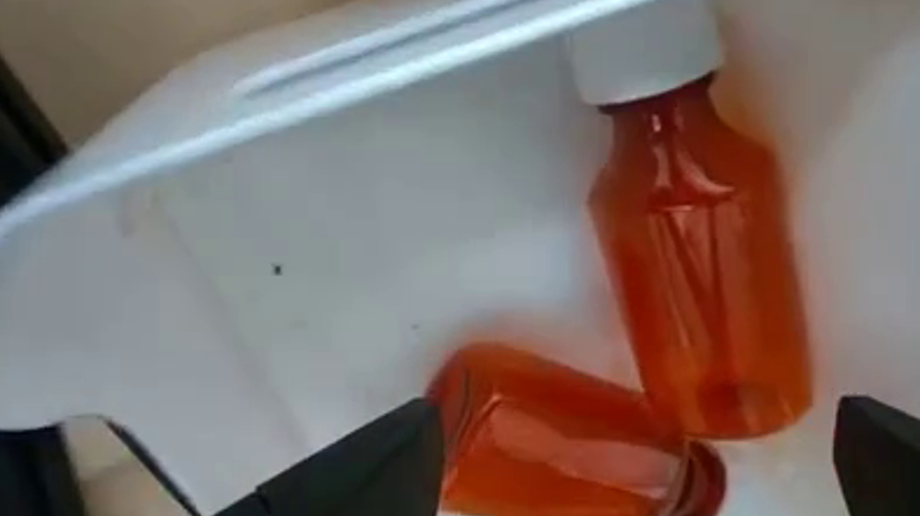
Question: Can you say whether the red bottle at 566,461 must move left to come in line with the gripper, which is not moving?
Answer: no

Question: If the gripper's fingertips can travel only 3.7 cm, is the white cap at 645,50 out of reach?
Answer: yes

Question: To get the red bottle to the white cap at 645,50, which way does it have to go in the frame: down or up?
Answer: up

